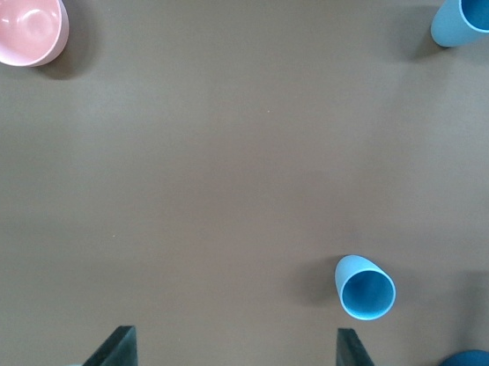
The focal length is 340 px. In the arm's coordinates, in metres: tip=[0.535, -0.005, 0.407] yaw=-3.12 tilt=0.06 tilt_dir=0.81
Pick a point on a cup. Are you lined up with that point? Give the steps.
Cup: pixel (366, 289)
Spot straight below the gripper: (263, 209)
Gap right in the picture ≈ 0.168 m
Gap up in the picture ≈ -0.128 m
Picture right, in the arm's axes = (cos(yaw), sin(yaw)) = (cos(-3.12), sin(-3.12)) = (-1.000, -0.022)
Picture up, in the arm's axes = (-sin(yaw), cos(yaw)) = (0.022, -1.000)
Move = gap right · picture right + gap up · picture up = 0.168 · (-1.000, -0.022) + (-0.128) · (0.022, -1.000) = (-0.171, 0.124) m
Target = tip + move = (0.535, -0.005) + (-0.171, 0.124) = (0.364, 0.119) m
Length of the move = √((-0.171)² + 0.124²) = 0.211 m
Lined up (within 0.02 m)? 0.211 ≥ 0.02, so no
